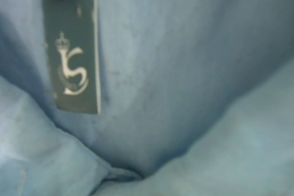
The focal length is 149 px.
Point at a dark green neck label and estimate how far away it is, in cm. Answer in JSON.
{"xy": [74, 55], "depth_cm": 6.7}
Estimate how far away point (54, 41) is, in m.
0.065
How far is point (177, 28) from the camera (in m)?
0.060
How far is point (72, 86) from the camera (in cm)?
7.4
